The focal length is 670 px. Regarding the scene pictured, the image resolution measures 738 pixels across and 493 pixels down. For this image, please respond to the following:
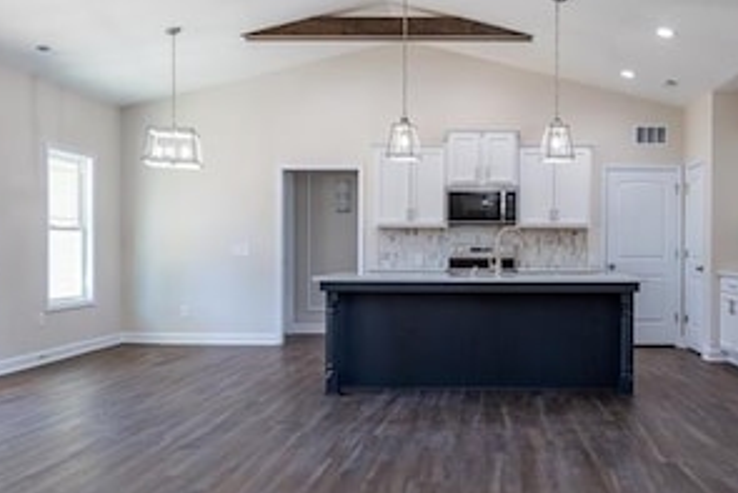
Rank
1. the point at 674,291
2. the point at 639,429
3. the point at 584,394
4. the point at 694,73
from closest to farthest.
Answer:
the point at 639,429 < the point at 584,394 < the point at 694,73 < the point at 674,291

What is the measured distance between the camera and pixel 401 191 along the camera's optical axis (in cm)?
774

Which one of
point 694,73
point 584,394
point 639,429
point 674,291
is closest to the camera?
point 639,429

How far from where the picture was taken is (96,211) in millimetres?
8099

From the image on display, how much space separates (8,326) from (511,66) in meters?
5.76

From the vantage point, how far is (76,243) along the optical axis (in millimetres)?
7945

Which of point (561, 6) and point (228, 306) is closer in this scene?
point (561, 6)

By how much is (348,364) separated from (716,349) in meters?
3.82

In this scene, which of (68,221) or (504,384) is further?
(68,221)

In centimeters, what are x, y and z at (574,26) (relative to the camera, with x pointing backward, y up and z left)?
(-586, 200, -188)

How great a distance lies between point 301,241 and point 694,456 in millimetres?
6532

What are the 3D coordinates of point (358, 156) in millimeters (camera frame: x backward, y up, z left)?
(-8016, 1058, 54)

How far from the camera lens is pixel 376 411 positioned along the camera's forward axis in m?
4.77

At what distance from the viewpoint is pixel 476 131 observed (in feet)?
25.0

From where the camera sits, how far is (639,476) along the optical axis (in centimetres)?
320

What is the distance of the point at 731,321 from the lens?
240 inches

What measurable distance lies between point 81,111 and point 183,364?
9.91 ft

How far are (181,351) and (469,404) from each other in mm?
4030

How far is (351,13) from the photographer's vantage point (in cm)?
709

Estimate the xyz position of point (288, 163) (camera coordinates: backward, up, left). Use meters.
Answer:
(-8.17, 0.97, 0.87)

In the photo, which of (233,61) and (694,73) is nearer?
(694,73)

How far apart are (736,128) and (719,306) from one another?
1.84 meters

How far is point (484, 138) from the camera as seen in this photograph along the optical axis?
755 centimetres
